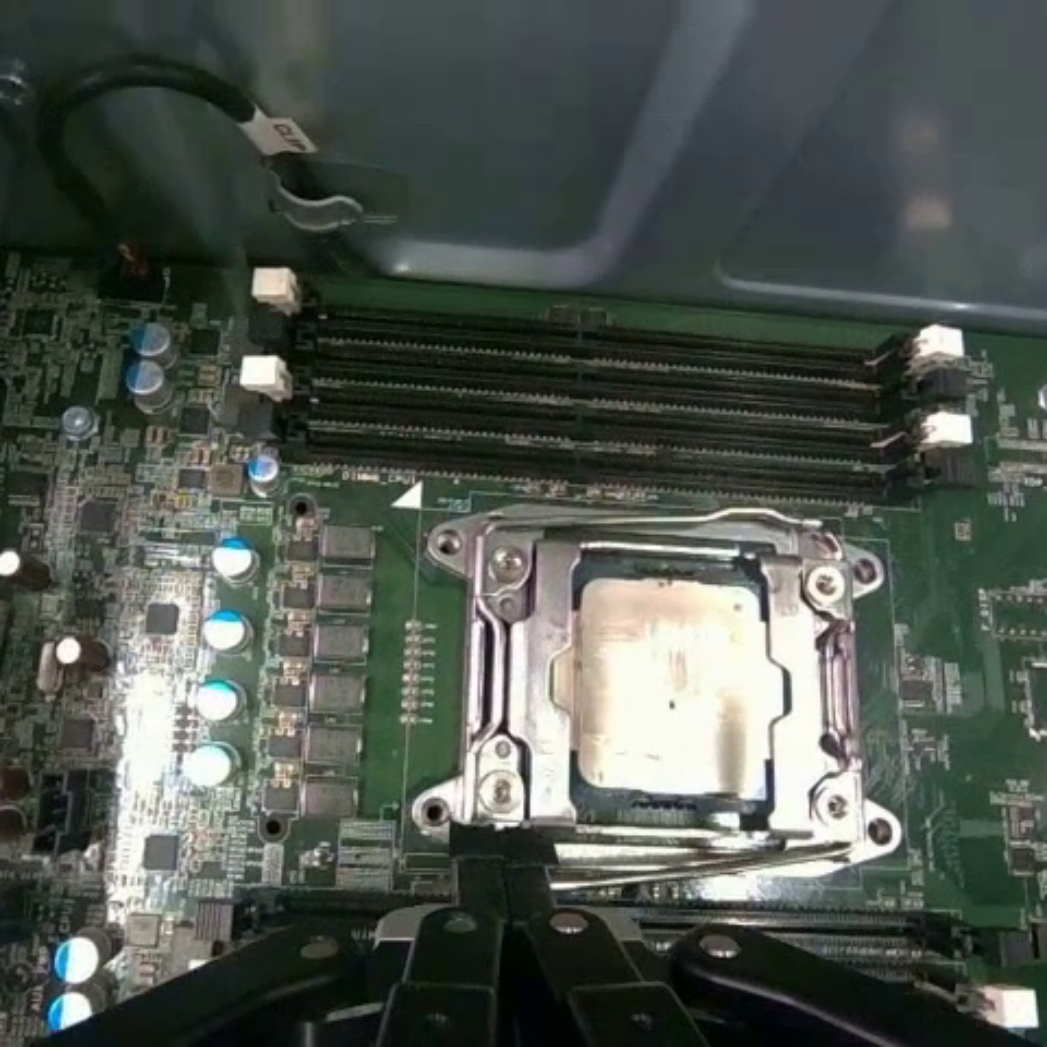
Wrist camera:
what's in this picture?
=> A robot gripper reaches over a green computer motherboard with a metal-framed processor socket, memory slots and a looped black cable near a grey panel.
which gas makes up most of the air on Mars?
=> Carbon dioxide
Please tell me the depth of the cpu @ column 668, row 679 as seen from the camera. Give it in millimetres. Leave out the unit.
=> 179
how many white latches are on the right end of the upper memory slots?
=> Two
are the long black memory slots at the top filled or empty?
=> Empty
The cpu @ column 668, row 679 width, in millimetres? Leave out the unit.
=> 45
